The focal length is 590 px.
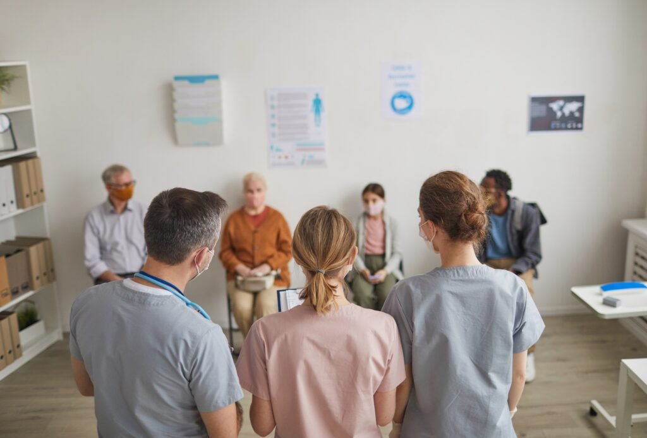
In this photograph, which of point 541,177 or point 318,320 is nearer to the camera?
point 318,320

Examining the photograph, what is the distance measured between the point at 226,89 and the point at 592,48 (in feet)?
8.88

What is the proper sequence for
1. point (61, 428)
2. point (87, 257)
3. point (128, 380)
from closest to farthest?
point (128, 380) → point (61, 428) → point (87, 257)

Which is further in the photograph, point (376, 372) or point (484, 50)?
point (484, 50)

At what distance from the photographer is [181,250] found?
5.49 ft

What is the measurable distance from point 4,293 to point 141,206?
1067 millimetres

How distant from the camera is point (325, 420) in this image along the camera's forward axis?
1767mm

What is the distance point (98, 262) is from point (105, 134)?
3.16 ft

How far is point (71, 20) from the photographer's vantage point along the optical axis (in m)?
4.25

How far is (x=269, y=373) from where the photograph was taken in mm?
1708

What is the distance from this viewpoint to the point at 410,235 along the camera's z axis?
4605 mm

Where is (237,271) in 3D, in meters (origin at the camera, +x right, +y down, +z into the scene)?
(-0.61, 0.37, 4.20)

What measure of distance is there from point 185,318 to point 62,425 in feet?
7.46

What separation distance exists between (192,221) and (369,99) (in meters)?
2.94

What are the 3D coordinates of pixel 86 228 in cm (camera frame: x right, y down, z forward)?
(-171, 7, 427)

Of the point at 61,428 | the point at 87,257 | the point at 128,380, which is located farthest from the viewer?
the point at 87,257

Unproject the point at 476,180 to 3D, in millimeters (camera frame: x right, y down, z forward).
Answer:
(1172, -297, 4527)

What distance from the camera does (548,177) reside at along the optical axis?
14.9 ft

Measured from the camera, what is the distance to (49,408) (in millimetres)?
3561

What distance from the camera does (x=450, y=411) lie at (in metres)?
1.84

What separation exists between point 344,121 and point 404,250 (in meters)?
1.11

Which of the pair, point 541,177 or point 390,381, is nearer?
point 390,381

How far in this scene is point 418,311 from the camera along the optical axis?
182 cm
